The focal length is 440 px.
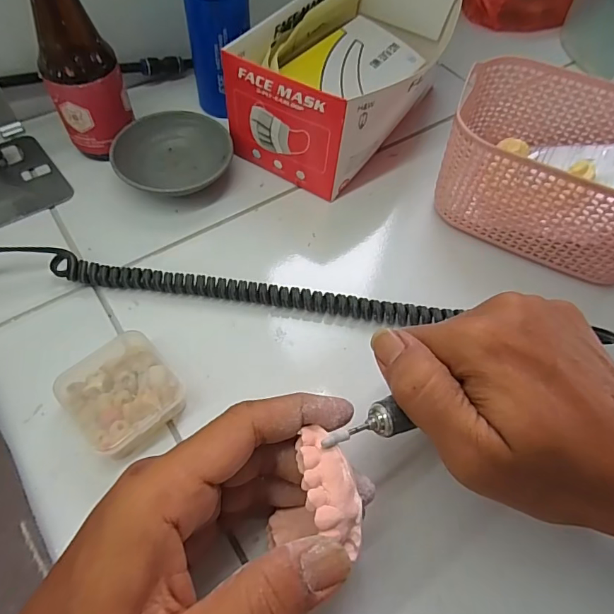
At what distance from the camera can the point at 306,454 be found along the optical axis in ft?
0.603

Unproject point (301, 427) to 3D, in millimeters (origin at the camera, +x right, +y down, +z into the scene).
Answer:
(-3, 52, 195)

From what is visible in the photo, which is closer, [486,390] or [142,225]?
[486,390]

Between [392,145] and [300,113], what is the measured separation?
121 millimetres

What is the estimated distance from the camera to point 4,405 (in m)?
0.248

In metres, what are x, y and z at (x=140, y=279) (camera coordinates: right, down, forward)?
(-0.110, -0.019, 0.289)

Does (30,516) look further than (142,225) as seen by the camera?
No

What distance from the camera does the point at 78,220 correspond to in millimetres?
324

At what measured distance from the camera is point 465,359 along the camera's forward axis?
0.620 ft

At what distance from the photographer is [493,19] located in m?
0.489

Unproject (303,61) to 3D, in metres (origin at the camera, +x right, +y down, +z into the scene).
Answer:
(-0.003, -0.203, 0.357)

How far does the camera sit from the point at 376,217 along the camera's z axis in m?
0.345

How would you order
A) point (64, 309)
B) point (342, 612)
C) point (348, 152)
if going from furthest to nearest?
point (348, 152)
point (64, 309)
point (342, 612)

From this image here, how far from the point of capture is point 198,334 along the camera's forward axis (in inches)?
11.12

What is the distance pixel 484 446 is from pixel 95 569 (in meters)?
0.146

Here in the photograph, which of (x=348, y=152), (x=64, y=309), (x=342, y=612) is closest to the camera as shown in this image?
(x=342, y=612)

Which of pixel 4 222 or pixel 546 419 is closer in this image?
pixel 546 419

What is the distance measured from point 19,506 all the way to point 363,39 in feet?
1.402

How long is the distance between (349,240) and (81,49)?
0.741ft

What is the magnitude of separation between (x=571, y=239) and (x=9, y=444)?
361mm

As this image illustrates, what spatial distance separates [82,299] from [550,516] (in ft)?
0.935

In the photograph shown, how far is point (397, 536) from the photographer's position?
233mm

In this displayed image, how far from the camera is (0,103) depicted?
297mm
